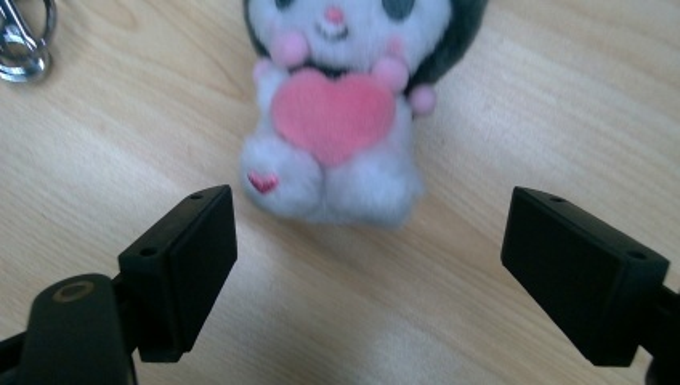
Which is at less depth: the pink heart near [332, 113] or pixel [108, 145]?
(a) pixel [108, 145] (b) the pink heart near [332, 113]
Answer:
b
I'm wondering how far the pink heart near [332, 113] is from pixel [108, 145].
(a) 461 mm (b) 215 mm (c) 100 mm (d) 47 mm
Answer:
c
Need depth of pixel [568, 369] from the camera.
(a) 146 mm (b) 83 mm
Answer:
a
